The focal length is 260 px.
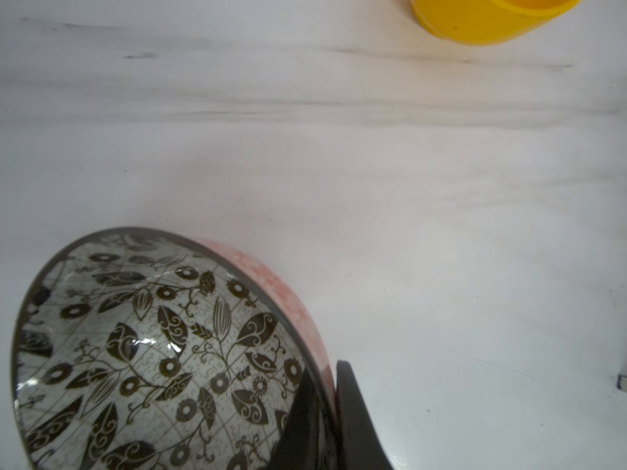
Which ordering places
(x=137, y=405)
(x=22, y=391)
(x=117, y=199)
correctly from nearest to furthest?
(x=22, y=391)
(x=137, y=405)
(x=117, y=199)

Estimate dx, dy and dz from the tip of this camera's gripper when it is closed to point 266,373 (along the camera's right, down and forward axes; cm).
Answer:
(-2.6, 1.2, 3.2)

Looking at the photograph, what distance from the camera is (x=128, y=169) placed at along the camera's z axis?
0.144 m

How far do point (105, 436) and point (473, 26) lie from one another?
248 millimetres

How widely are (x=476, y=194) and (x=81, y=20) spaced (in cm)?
24.8

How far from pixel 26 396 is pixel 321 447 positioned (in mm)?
106

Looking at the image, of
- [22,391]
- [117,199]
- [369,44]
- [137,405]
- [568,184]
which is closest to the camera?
[22,391]

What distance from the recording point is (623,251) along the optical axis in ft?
0.648

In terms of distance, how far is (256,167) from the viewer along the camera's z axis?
0.505 ft

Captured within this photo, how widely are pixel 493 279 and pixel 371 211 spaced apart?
10.0 cm

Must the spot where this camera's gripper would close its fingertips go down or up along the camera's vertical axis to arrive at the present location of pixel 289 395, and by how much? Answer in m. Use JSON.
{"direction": "down", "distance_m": 0.018}

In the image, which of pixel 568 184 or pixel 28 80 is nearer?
pixel 28 80

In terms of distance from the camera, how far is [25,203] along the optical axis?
137 mm

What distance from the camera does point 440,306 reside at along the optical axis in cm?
17.2

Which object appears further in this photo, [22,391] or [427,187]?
[427,187]

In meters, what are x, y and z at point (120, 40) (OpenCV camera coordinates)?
(-0.102, -0.097, 0.144)

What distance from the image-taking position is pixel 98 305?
0.112 meters

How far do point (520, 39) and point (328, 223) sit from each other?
0.644 feet

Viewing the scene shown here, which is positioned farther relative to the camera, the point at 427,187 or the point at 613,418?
the point at 613,418

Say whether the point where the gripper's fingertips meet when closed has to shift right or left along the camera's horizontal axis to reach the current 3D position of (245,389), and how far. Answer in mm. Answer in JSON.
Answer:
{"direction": "left", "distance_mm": 36}

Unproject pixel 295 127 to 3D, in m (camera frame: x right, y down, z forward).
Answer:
(-0.010, -0.060, 0.157)

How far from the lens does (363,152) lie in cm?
16.4

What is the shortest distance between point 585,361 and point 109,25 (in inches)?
14.62

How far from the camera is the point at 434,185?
0.172 metres

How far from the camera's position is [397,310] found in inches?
6.57

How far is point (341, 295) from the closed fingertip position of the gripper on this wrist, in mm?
69

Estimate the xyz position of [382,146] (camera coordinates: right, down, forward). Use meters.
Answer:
(0.045, -0.053, 0.166)
